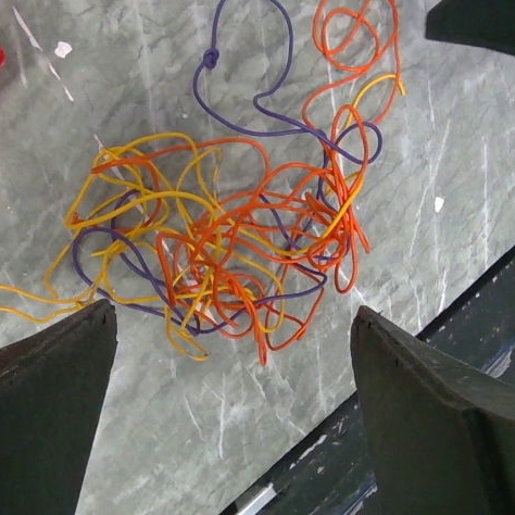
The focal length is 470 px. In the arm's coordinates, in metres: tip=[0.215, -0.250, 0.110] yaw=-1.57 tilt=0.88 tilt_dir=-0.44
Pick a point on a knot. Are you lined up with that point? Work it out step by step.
Knot: pixel (211, 55)
Where the gripper would land if lowered straight down: (150, 271)
Gap right in the image ≈ 0.030 m
Gap up in the image ≈ 0.107 m
Image right, in the arm's axes = (cos(yaw), sin(yaw)) = (cos(-1.57), sin(-1.57)) = (0.001, -1.000)
Image up, in the arm's axes = (-sin(yaw), cos(yaw)) = (1.000, 0.001)
Move = gap right × image right + gap up × image up = 0.030 × (0.001, -1.000) + 0.107 × (1.000, 0.001) = (0.107, -0.030) m
Target = tip + move = (0.215, -0.250) + (0.107, -0.030) = (0.322, -0.280) m
Distance to move = √(0.107² + (-0.030)²) = 0.111 m
Lined up (within 0.02 m)? 0.111 ≥ 0.02, so no
